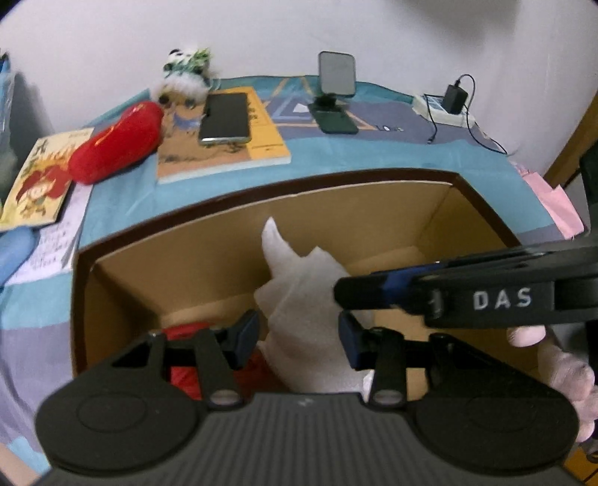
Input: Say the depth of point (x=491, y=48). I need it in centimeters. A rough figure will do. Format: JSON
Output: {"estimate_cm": 46}
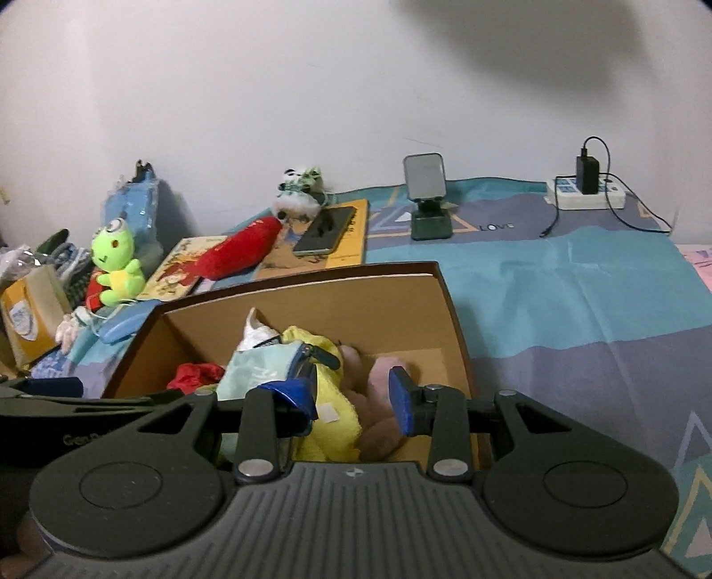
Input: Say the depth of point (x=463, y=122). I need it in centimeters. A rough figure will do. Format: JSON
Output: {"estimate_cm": 54}
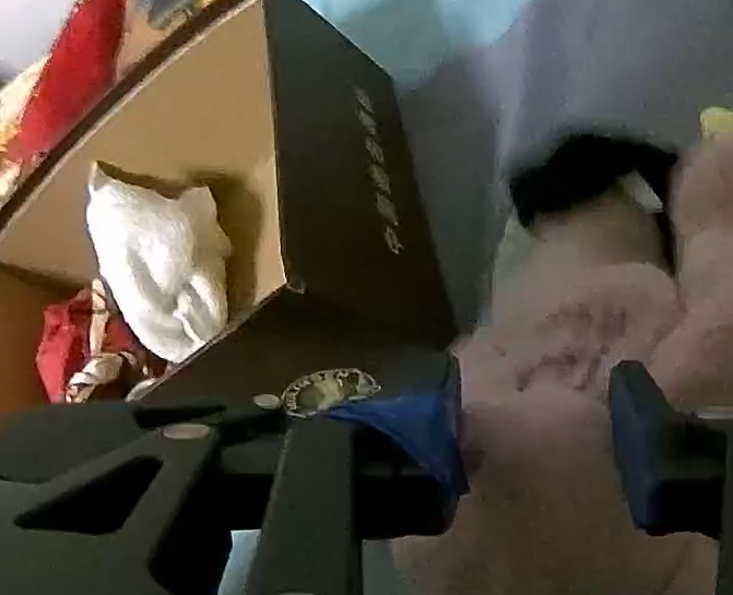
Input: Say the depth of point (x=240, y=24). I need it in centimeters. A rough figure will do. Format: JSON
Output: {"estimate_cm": 42}
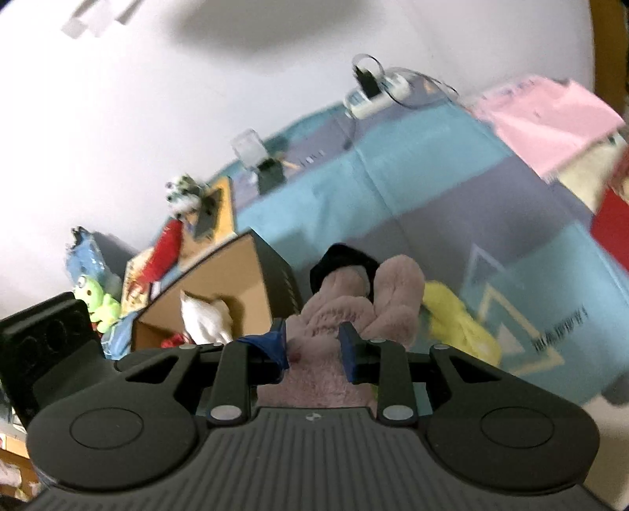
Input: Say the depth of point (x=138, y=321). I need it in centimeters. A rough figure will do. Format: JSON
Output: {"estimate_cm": 48}
